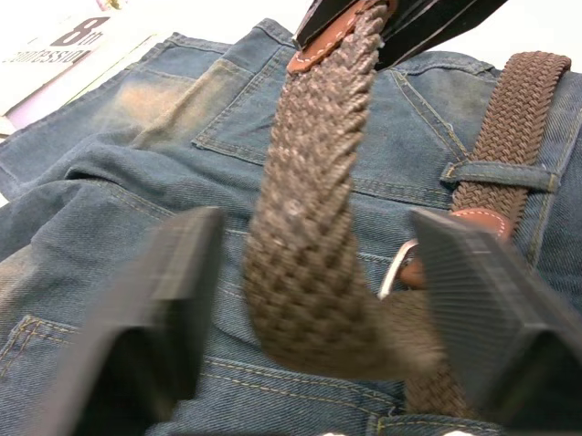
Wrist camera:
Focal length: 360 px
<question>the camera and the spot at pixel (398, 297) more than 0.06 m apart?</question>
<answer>yes</answer>
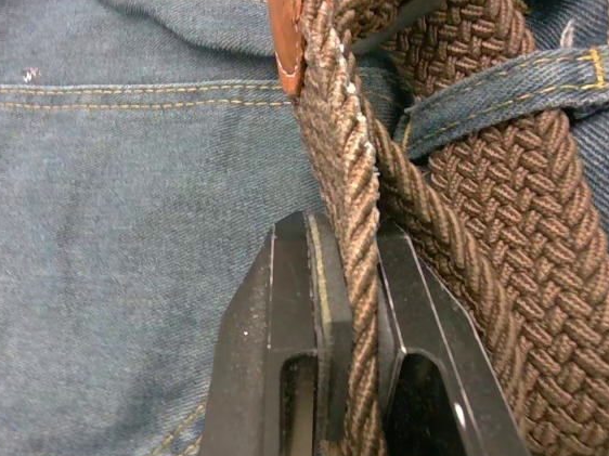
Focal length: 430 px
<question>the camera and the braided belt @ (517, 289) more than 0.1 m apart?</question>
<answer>no</answer>
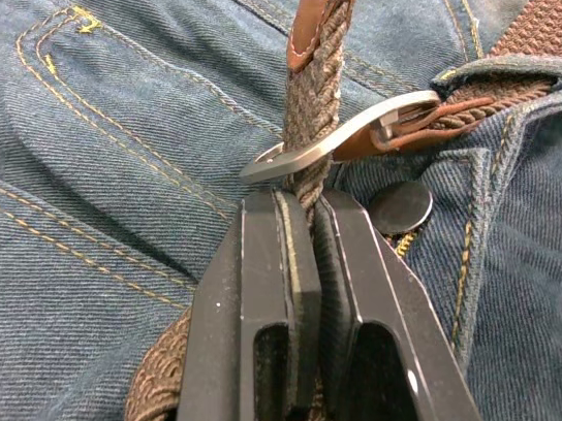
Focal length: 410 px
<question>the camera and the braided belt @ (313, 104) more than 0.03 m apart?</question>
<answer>yes</answer>
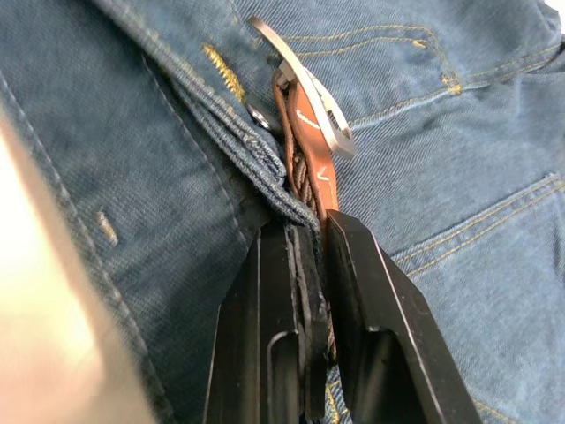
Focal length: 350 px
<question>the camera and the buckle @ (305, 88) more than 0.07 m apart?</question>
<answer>yes</answer>
